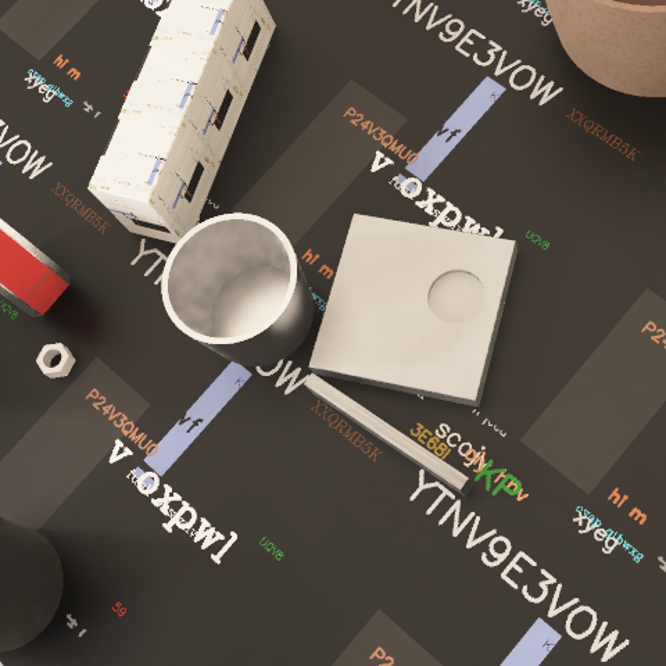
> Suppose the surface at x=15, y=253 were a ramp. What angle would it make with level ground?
43 deg
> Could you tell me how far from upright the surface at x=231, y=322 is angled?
90 deg
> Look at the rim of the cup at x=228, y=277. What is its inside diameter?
75 millimetres
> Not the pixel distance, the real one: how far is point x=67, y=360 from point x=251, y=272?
129 millimetres
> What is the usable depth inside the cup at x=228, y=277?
60 millimetres
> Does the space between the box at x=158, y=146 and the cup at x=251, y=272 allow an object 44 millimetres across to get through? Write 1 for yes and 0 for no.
0
